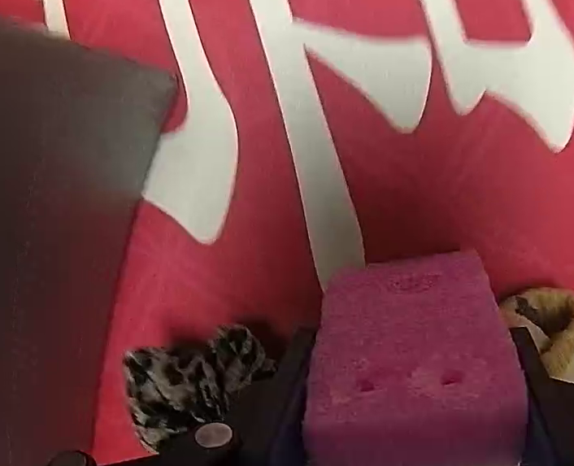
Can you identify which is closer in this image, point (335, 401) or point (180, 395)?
point (335, 401)

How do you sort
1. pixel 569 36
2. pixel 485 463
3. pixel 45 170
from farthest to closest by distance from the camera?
pixel 569 36 > pixel 45 170 > pixel 485 463

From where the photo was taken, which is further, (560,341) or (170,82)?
(170,82)

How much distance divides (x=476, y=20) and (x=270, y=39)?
0.222ft

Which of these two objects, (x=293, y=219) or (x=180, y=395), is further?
(x=293, y=219)

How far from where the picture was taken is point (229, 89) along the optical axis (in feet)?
0.53

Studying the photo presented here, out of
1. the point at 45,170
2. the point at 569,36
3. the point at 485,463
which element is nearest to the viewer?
the point at 485,463

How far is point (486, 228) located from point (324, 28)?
85 mm

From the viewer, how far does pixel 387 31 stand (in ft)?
0.49

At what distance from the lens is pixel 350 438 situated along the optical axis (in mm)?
89

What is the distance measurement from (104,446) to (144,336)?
60 millimetres

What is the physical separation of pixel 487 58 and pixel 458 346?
97mm

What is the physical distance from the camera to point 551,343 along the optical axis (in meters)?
0.13

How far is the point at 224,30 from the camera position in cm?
15.7

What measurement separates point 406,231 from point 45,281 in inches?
4.37

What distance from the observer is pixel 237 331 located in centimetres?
15.2

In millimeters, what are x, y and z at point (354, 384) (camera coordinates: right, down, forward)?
(12, 30, 95)

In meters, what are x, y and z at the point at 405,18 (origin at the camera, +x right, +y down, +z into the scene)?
(0.036, -0.069, 0.148)

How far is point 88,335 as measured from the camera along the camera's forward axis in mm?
163

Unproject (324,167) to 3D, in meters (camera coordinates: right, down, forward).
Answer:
(0.012, -0.021, 0.160)

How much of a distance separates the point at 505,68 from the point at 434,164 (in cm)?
4.0

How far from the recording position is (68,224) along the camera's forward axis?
12.7 centimetres

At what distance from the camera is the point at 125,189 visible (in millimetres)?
156
